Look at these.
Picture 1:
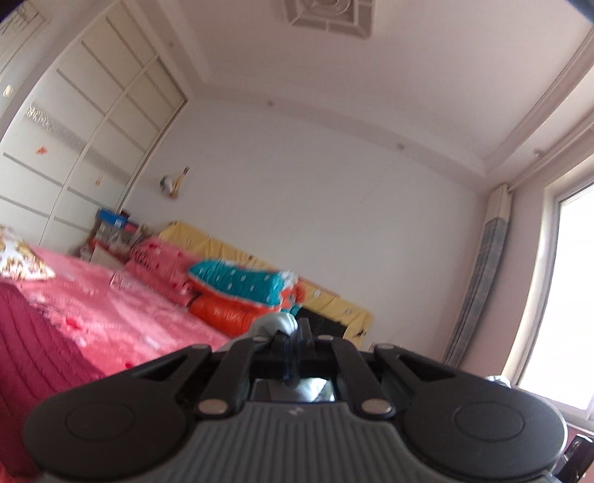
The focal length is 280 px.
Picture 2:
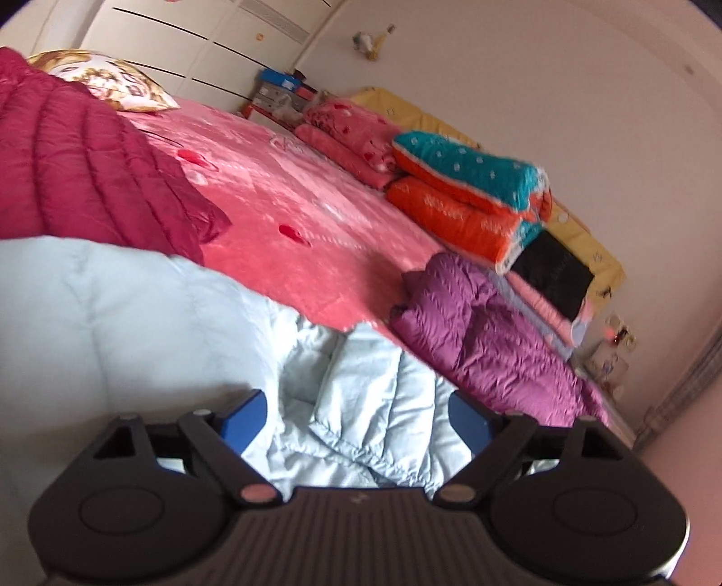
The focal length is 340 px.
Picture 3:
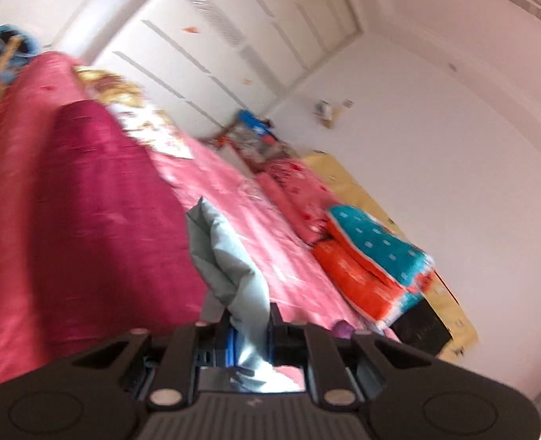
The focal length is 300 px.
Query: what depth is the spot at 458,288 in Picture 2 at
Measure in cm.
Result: 53cm
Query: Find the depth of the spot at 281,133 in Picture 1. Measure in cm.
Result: 246cm
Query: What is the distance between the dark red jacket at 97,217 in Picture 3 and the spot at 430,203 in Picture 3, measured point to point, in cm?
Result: 214cm
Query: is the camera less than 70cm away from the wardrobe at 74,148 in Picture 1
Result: No
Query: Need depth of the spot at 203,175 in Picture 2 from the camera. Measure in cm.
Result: 46cm
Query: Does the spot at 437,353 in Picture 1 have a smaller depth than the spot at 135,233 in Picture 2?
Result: No
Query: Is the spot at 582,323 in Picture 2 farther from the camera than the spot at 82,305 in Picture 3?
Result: Yes
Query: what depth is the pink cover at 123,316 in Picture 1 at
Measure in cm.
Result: 99cm
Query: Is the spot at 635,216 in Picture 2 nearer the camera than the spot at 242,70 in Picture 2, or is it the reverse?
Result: The spot at 635,216 in Picture 2
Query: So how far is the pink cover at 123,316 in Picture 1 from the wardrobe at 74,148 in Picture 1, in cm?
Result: 185cm
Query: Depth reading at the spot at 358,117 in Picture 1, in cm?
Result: 210cm
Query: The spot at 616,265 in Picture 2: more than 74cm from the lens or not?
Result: Yes
